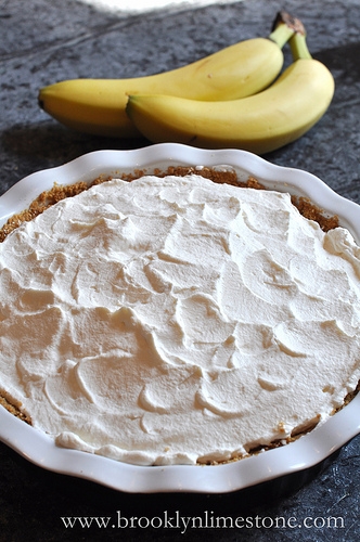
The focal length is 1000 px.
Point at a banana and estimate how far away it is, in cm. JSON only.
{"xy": [179, 81], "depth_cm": 74.0}
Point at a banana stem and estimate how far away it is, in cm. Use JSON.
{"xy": [285, 28], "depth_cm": 77.5}
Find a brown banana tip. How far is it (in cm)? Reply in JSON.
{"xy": [288, 22], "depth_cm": 77.9}
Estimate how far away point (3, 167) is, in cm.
72.3
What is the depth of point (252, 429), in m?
0.52
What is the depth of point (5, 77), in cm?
80.6
